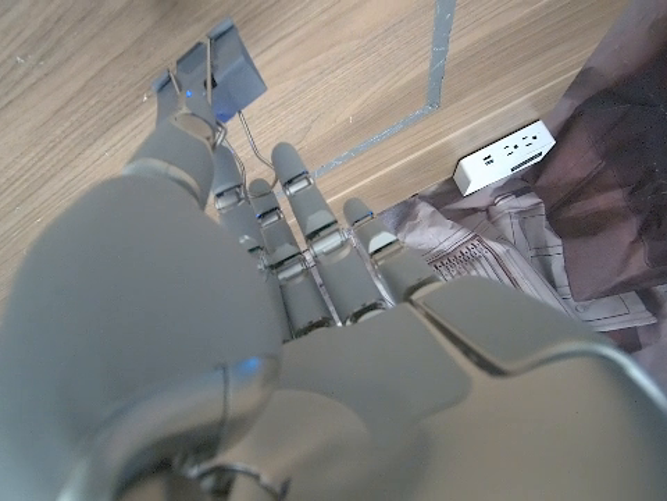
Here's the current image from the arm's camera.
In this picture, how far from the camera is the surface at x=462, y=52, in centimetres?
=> 34.4
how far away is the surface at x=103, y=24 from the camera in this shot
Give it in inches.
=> 6.9
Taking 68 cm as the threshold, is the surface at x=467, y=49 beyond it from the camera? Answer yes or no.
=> No
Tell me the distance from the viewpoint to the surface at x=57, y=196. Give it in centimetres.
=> 26.7
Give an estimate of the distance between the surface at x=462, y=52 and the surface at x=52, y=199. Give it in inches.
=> 17.0
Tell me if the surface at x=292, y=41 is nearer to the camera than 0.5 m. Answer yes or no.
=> Yes
